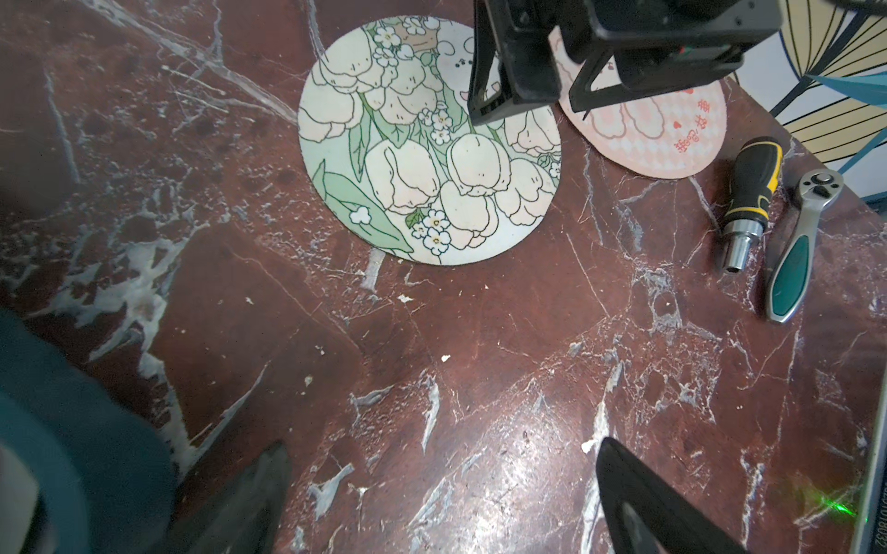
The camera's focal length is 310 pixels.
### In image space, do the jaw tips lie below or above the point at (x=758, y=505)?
The jaw tips appear above the point at (x=758, y=505) in the photo.

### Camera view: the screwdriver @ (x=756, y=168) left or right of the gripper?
Right, that's it.

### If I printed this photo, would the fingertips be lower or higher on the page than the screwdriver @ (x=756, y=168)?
In the photo, the fingertips appear lower than the screwdriver @ (x=756, y=168).

